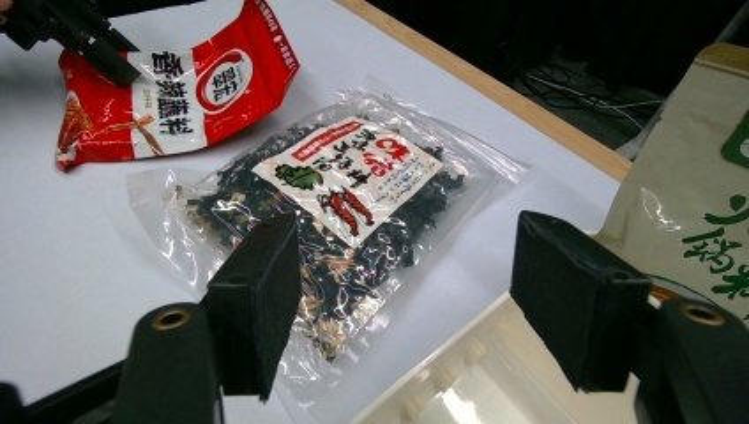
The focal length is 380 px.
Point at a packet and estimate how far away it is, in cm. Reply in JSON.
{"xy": [177, 87], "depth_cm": 37.5}
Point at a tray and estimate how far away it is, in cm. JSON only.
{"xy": [460, 389], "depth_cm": 22.0}
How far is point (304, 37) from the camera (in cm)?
48.1
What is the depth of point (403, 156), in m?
0.321
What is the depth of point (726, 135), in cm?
17.9
